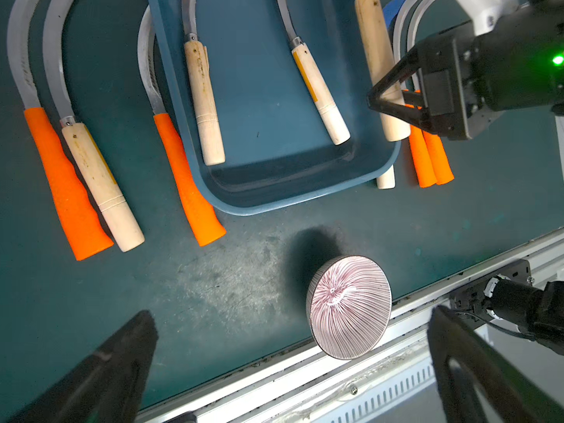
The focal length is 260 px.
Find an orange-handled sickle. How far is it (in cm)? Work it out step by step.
Location: (87, 237)
Edge pixels: (26, 109), (95, 253)
Size in pixels = √((95 − 26)² + (253 − 109)²) = 160 px
True size ≈ 14.4 cm
Depth = focal length × true size ÷ size in pixels = 260 × 14.4 ÷ 160 = 23.4 cm
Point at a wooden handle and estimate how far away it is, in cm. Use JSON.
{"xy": [87, 155], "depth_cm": 25.3}
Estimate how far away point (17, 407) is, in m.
0.249
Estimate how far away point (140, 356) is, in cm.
8.3
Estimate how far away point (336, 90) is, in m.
0.362
